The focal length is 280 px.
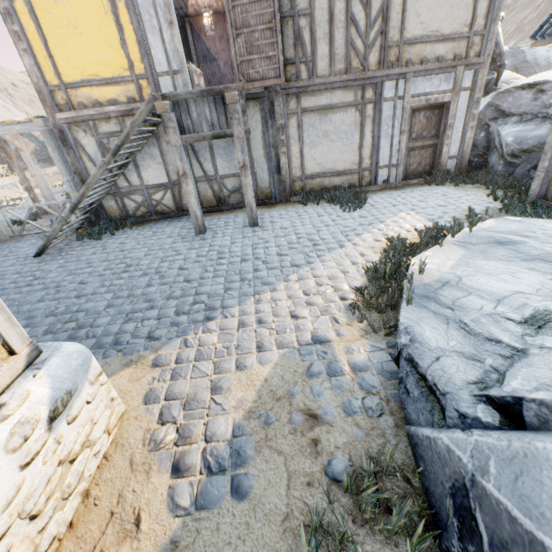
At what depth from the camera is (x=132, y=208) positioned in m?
8.45

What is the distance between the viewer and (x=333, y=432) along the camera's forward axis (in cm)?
241

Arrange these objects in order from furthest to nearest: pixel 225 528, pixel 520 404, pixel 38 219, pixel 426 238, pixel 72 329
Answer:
pixel 38 219 → pixel 426 238 → pixel 72 329 → pixel 225 528 → pixel 520 404

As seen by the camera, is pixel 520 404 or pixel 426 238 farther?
pixel 426 238

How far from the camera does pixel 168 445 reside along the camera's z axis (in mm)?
2477

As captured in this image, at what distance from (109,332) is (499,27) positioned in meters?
16.1

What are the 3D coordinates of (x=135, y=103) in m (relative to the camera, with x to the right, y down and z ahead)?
(-3.62, -4.46, 7.12)

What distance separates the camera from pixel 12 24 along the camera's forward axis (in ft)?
20.5

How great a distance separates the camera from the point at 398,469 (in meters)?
2.02

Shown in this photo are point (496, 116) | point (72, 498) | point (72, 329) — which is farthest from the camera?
point (496, 116)

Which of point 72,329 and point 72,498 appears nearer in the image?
point 72,498

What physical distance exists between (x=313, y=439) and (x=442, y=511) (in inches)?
38.2

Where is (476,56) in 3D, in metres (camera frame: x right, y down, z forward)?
(5.31, -5.81, 7.31)

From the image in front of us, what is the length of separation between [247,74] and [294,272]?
216 inches

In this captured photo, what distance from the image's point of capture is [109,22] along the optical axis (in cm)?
638

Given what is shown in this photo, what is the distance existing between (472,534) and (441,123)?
31.6 feet

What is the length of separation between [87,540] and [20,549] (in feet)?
1.31

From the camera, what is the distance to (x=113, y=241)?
24.5 feet

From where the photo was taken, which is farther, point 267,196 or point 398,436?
point 267,196

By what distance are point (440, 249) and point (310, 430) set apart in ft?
11.8

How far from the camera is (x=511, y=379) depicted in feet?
6.35

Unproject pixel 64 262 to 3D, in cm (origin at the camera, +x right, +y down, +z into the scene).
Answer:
(-500, -32, 652)

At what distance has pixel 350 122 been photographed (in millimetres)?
7832
